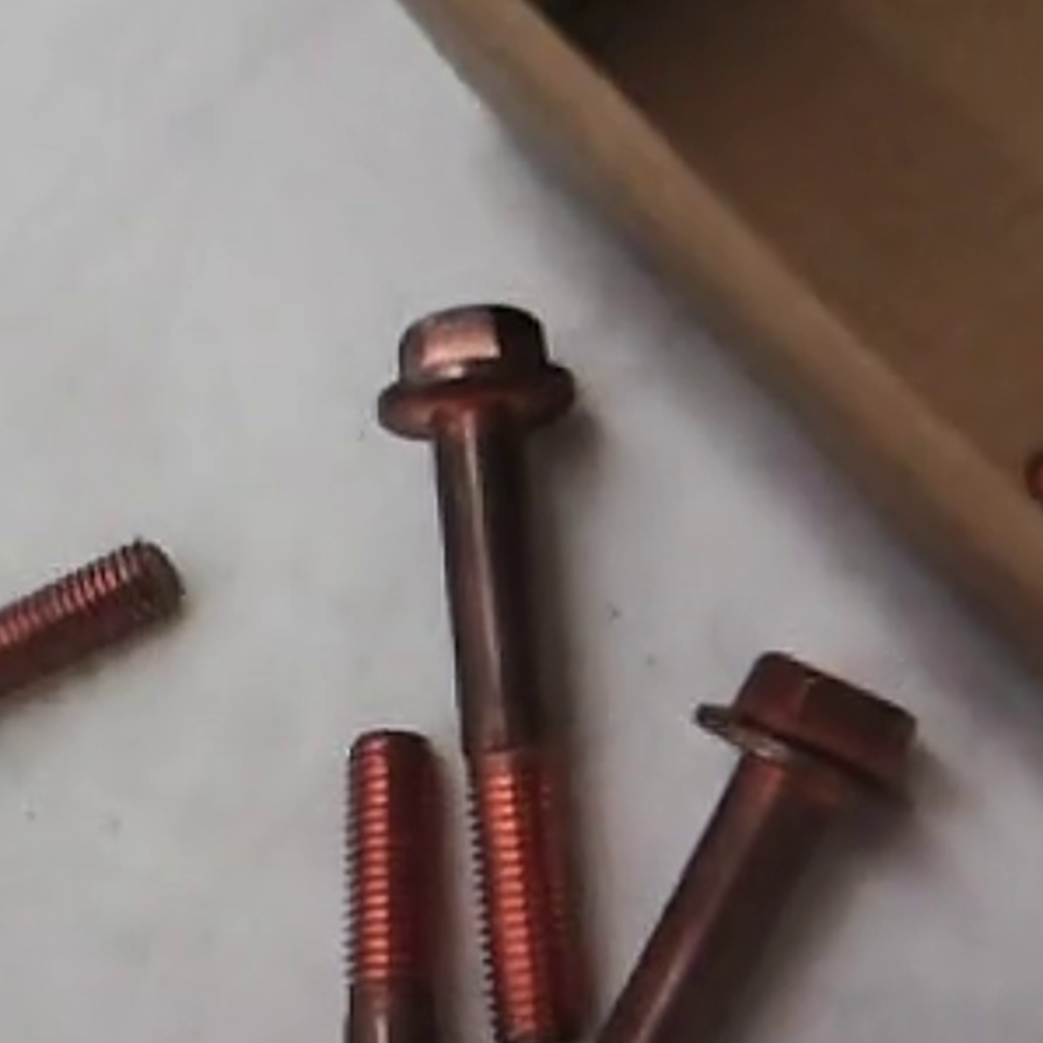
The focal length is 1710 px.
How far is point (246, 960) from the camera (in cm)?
17.5
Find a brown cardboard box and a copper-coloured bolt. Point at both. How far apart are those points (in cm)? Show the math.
Brown cardboard box: at (999, 222), depth ≈ 15.1 cm
Copper-coloured bolt: at (477, 390), depth ≈ 15.7 cm
Gap across the image ≈ 4.7 cm
Depth gap = 15.7 - 15.1 = 0.6 cm
Distance = sqrt(gap across the image^2 + depth gap^2) = sqrt(4.7^2 + 0.6^2) = 4.7 cm
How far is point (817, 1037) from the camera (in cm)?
15.2
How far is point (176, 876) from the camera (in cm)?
18.0
